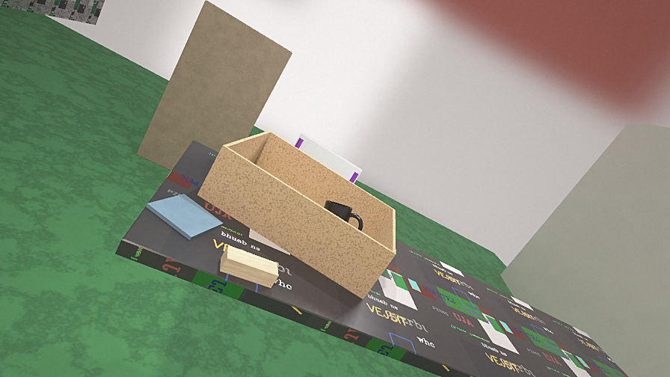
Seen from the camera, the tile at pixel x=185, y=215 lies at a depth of 70.0 centimetres.
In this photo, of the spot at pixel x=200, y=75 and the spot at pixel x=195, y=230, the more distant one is the spot at pixel x=200, y=75.
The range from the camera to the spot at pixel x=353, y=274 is 79.4 centimetres.
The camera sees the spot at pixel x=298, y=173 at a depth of 106.7 centimetres.
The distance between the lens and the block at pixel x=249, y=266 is 64.0 centimetres.
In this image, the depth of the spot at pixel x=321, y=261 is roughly 79.8 centimetres.
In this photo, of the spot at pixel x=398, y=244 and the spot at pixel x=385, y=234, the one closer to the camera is the spot at pixel x=385, y=234.
